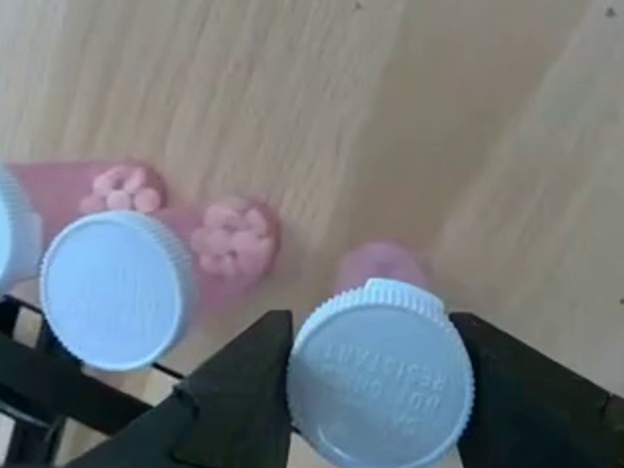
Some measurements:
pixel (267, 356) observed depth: 84 mm
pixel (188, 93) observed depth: 205 mm
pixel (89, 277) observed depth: 139 mm
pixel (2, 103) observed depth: 224 mm
